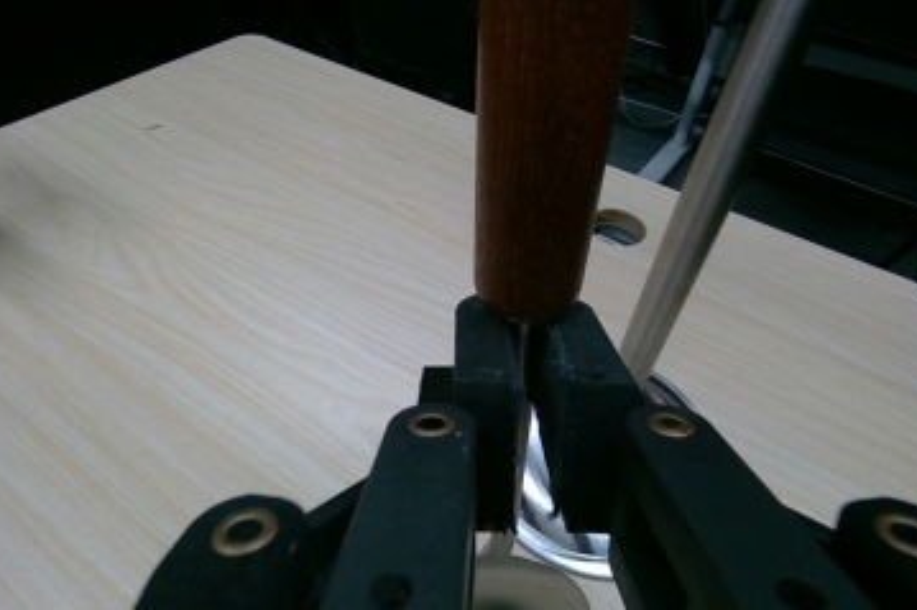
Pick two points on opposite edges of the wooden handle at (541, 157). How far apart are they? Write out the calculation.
Actual size: about 1.8 cm
Edges: (477, 155), (602, 160)
Size in pixels = sqrt((602 - 477)^2 + (160 - 155)^2) = 125 px
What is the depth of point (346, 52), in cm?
167.1
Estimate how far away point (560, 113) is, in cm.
7.1
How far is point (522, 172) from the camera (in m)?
0.08
